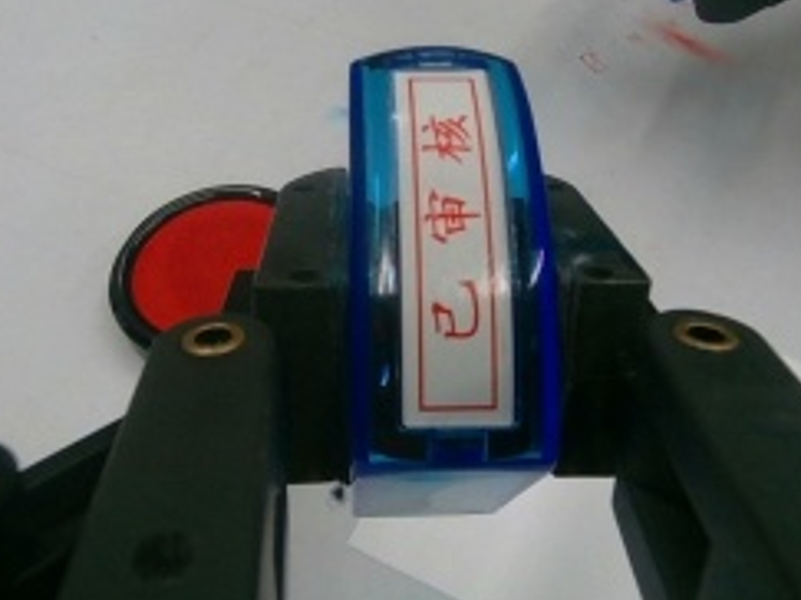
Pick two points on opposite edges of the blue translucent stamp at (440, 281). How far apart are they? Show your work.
Real size ~ 2.5 cm
Opposite edges: (351, 281), (555, 281)
Size in the image = 555 - 351 = 204 px
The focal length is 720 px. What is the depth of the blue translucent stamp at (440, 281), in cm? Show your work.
Distance from the camera = focal length * real size / size in the image = 720 * 2.5 / 204 = 8.8 cm
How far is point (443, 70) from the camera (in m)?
0.100
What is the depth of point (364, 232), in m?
0.090
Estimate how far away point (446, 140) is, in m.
0.094
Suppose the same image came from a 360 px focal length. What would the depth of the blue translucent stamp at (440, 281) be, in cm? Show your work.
Distance from the camera = focal length * real size / size in the image = 360 * 2.5 / 204 = 4.4 cm
